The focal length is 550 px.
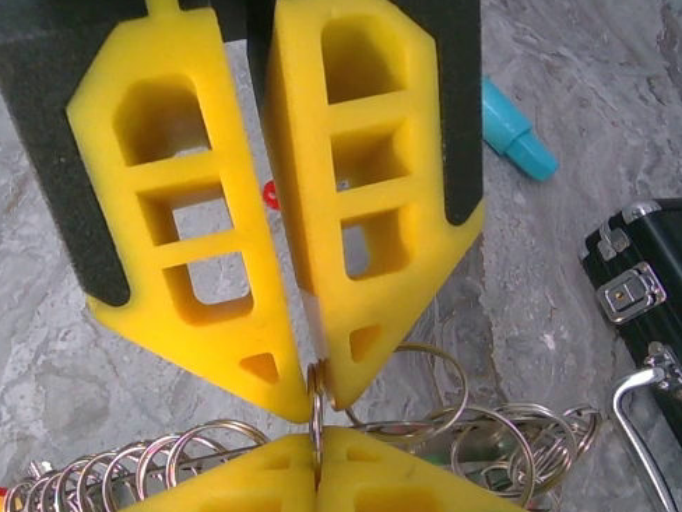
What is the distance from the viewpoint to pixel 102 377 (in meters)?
0.250

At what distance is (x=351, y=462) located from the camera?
80 mm

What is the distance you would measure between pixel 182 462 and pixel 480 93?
0.212 m

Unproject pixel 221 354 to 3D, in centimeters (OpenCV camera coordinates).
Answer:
(-1.7, 1.4, 7.6)

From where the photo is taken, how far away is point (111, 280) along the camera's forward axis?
6.9 cm

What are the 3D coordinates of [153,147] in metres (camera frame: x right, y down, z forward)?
(-0.028, -0.016, 0.079)

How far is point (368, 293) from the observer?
79 millimetres

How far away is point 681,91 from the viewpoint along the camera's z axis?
1.927 ft

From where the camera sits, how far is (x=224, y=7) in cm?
10.1

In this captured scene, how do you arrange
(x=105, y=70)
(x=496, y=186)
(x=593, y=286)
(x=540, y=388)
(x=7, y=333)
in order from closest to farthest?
(x=105, y=70) → (x=7, y=333) → (x=540, y=388) → (x=593, y=286) → (x=496, y=186)

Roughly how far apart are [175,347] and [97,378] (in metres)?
0.202

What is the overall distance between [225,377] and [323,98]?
0.134 feet

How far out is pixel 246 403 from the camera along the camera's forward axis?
265 millimetres

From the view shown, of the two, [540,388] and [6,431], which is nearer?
[6,431]

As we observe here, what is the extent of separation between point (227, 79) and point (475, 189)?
0.122 ft

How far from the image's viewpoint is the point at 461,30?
0.229 feet

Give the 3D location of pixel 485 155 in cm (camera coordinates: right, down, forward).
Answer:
(11.1, -7.7, 42.5)

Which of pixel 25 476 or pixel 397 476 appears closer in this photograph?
pixel 397 476

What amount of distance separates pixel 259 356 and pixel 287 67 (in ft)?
0.134

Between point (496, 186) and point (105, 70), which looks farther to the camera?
point (496, 186)

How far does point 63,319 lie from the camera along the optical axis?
257 millimetres

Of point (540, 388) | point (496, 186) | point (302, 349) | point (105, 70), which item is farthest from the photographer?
point (496, 186)

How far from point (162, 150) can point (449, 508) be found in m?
0.064
